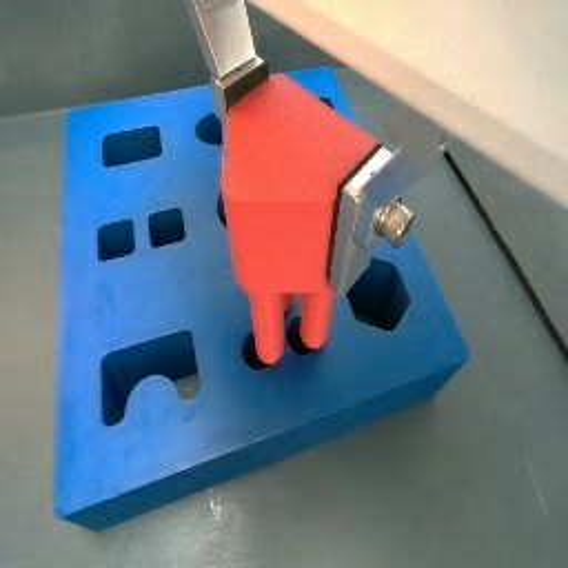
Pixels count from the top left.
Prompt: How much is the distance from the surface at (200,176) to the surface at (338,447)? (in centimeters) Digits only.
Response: 17

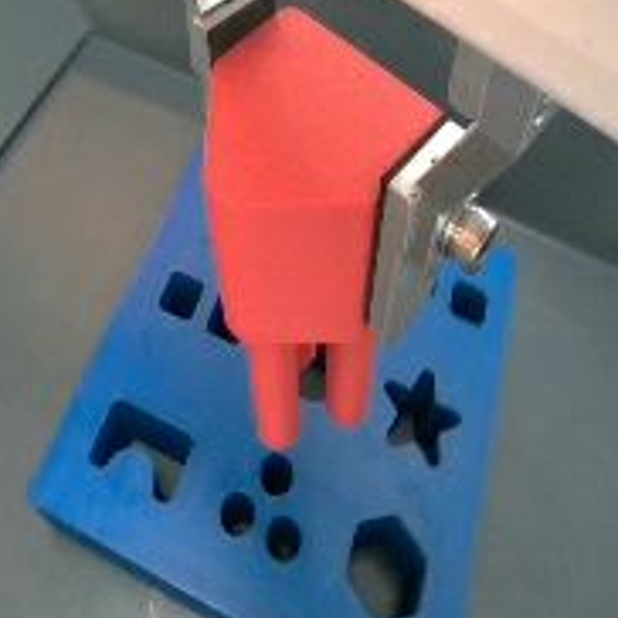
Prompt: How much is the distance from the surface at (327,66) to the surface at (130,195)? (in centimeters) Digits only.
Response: 32

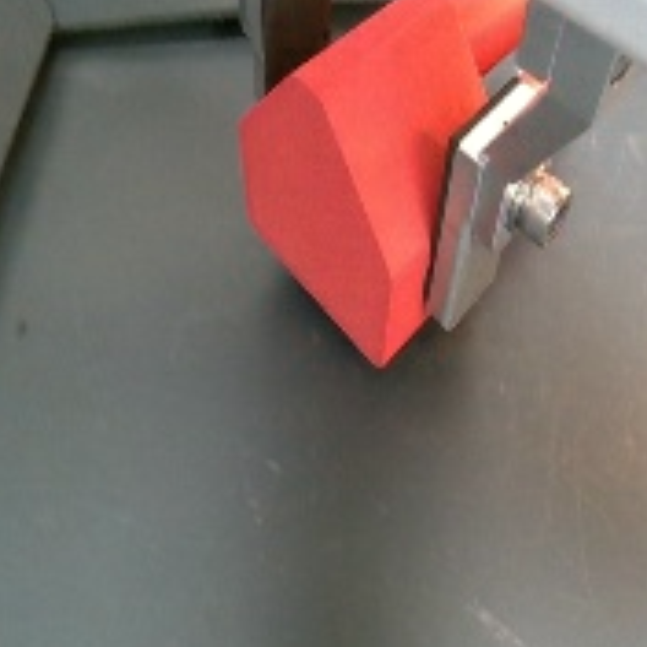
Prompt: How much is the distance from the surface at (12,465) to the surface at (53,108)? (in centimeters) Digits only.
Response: 11

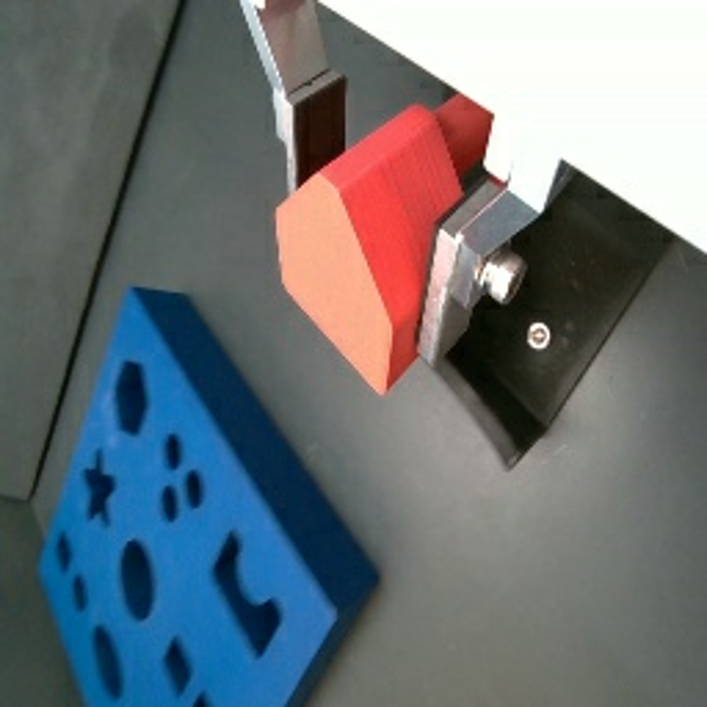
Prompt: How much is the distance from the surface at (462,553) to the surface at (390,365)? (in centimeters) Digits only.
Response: 14

